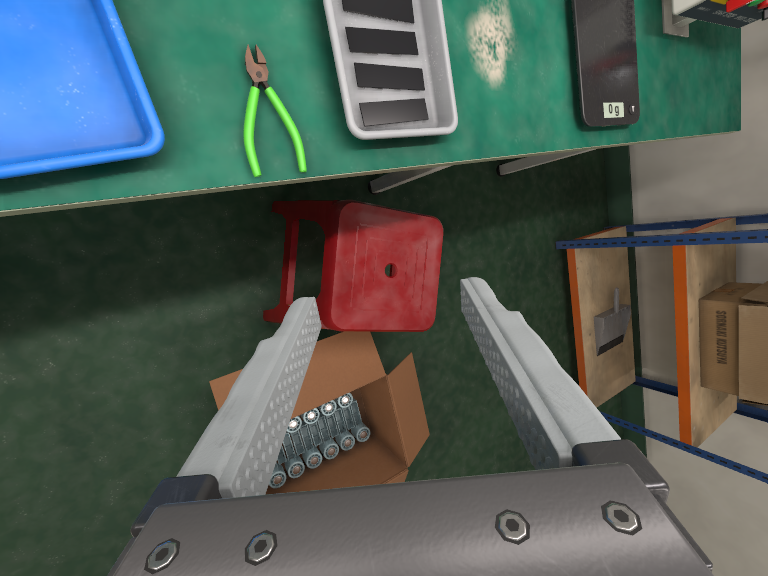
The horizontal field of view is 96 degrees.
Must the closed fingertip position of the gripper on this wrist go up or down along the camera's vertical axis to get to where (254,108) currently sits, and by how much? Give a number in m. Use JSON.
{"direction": "up", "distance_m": 0.181}

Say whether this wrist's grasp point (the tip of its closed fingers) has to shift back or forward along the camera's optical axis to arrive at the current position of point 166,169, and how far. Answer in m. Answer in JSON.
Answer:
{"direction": "forward", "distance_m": 0.144}

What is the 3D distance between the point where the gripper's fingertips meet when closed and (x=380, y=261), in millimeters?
596

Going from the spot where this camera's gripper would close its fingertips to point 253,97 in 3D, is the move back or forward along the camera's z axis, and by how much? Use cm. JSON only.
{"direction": "forward", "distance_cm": 16.5}

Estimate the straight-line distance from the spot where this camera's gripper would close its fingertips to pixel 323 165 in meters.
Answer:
0.263

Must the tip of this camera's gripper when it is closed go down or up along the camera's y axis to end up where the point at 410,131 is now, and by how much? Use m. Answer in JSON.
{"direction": "up", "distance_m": 0.186}

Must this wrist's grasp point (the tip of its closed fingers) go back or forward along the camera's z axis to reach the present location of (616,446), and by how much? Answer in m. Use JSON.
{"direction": "back", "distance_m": 0.099}

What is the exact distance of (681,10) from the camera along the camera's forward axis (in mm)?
586

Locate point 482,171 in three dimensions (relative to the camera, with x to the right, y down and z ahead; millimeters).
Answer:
(416, -492, 1464)

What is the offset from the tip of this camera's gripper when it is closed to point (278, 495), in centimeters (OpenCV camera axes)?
(-2.0, 2.8, -10.9)

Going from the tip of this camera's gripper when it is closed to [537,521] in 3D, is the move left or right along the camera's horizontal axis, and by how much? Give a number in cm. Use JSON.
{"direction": "right", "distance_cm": 2.0}

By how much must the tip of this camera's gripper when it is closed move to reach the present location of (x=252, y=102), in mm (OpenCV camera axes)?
(-129, -186, 165)

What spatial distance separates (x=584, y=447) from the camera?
70 millimetres

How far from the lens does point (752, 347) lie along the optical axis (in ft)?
4.019

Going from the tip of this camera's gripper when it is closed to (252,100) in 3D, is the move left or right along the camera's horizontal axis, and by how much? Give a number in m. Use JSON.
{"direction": "left", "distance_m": 0.129}

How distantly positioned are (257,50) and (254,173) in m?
0.116

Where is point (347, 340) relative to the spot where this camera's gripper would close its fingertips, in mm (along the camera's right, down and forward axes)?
(-105, 140, 807)

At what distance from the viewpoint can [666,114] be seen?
70.8cm
